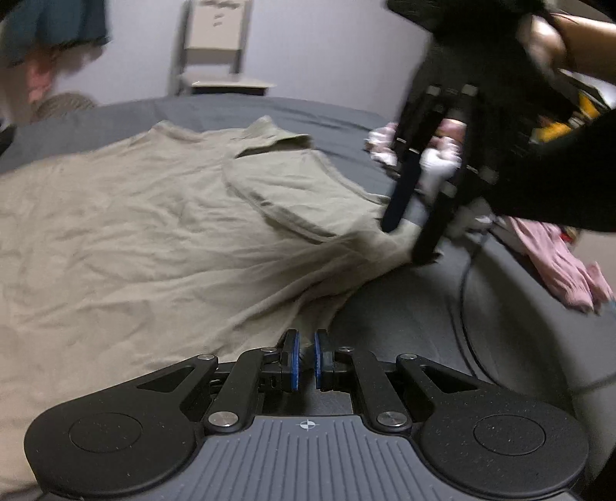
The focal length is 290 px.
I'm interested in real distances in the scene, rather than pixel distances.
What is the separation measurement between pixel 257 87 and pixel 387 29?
152.0 cm

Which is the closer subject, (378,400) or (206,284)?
(378,400)

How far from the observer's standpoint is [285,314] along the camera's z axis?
19.2cm

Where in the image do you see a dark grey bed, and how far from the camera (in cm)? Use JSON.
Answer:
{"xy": [416, 320], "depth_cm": 22.6}

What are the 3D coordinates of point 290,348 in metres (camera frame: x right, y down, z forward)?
(-0.009, 0.035, 0.122)

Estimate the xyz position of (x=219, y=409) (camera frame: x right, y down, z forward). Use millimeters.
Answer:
(-23, 35, 63)

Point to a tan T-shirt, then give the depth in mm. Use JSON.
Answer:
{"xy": [127, 231], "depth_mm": 202}

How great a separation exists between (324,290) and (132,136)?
1.219 ft

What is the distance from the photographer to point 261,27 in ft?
4.281

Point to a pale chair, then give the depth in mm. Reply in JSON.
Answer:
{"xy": [220, 46], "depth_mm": 1226}

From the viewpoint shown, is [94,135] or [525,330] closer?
[525,330]

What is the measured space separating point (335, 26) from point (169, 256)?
2211 millimetres

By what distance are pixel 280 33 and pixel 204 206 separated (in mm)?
1862

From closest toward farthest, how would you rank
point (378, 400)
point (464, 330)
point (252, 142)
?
point (378, 400) → point (464, 330) → point (252, 142)

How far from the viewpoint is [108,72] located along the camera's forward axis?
1002mm

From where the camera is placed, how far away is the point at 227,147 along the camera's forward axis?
1.139 ft

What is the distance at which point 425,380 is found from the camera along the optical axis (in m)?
0.080

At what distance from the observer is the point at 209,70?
133.4 centimetres

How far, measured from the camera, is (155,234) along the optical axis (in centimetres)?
20.9

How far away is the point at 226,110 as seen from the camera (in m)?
0.494
